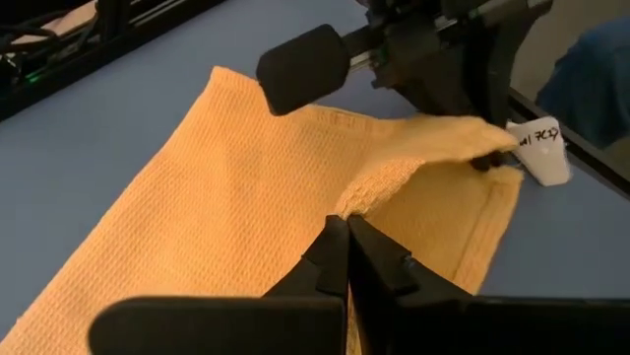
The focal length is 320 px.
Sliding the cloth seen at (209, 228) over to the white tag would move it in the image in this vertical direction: up.
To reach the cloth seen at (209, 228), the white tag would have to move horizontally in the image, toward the left.
